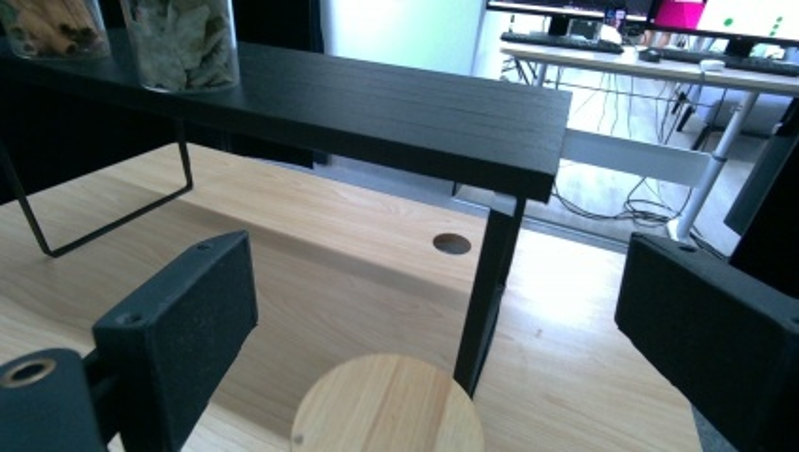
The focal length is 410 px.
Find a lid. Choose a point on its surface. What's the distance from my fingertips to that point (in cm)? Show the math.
Where the fingertips would meet: at (430, 256), depth: about 11.2 cm
Lid: at (387, 405), depth: about 15.0 cm
Ahead = object depth - fingertip depth = 15.0 - 11.2 = 3.8 cm
Right of the fingertips: about -1.3 cm
Down from the fingertips: about 5.8 cm
Distance = sqrt(ahead^2 + right^2 + down^2) = sqrt(3.8^2 + (-1.3)^2 + 5.8^2) = 7.1 cm
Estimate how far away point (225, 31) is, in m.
0.269
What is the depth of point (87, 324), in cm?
36.8
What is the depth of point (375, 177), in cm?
204.2
